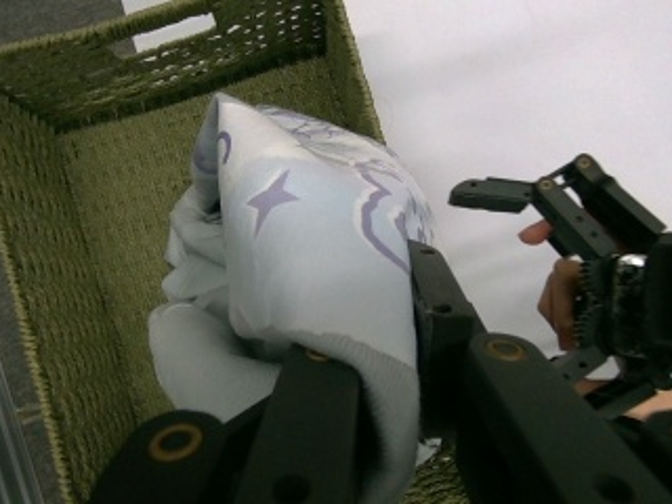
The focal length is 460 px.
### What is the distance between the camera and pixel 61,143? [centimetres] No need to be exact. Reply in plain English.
Looking through the camera, pixel 61,143 is about 40 cm away.

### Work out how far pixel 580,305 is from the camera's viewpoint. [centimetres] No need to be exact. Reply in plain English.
Relative to the camera, pixel 580,305 sits at a depth of 26 cm.

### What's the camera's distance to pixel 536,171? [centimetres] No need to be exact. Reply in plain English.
Pixel 536,171 lies at roughly 42 cm from the camera.

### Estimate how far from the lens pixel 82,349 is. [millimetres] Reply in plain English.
From the viewpoint of this photo, pixel 82,349 is 337 mm away.

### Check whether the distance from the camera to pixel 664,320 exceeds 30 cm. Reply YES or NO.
NO

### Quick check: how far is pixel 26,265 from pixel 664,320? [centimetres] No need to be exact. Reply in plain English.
The real-world distance between pixel 26,265 and pixel 664,320 is approximately 36 cm.

